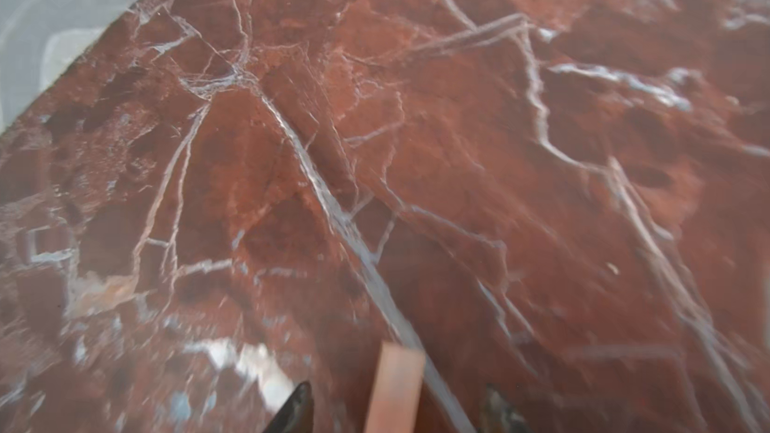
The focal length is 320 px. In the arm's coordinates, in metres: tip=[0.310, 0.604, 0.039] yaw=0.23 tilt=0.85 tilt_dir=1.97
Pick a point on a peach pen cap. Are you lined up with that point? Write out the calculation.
Peach pen cap: at (392, 414)
Spot straight below the gripper: (395, 391)
Gap right in the picture: about 0.000 m
Gap up in the picture: about -0.006 m
Picture right, in the arm's axes = (cos(yaw), sin(yaw)) = (cos(0.23), sin(0.23)) = (0.974, 0.228)
Picture up, in the arm's axes = (-sin(yaw), cos(yaw)) = (-0.228, 0.974)
Move = gap right * picture right + gap up * picture up = 0.000 * (0.974, 0.228) + (-0.006) * (-0.228, 0.974) = (0.001, -0.006) m
Goal = tip + move = (0.310, 0.604) + (0.001, -0.006) = (0.311, 0.598) m
Distance to move = sqrt(0.001^2 + (-0.006)^2) = 0.006 m
Lined up (within 0.02 m)? 0.006 < 0.02, so yes
